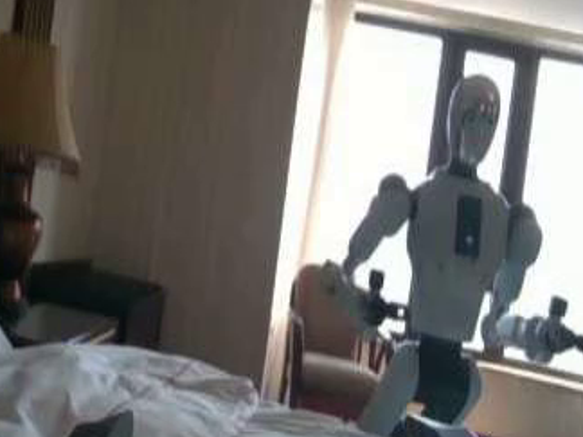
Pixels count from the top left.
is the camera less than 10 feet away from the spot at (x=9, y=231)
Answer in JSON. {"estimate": true}
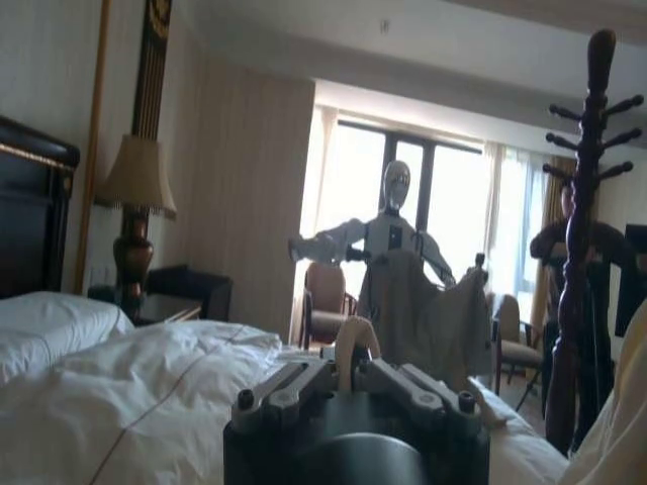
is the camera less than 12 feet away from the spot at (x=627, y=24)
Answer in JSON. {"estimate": true}
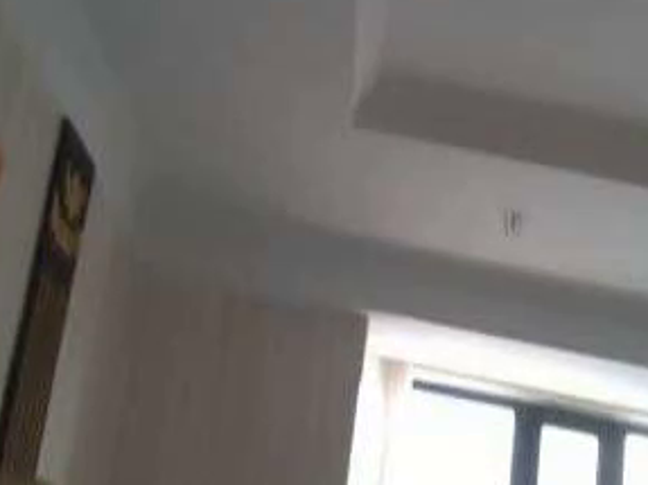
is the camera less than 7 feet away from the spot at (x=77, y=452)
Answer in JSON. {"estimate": false}
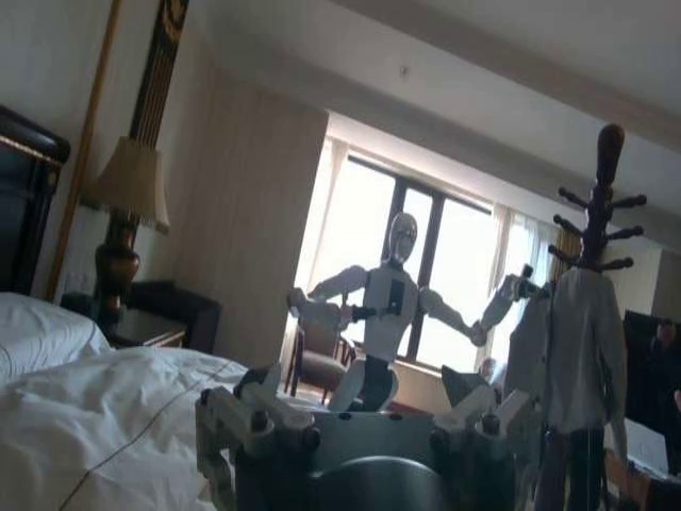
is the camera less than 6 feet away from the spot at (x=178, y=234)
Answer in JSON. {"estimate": false}
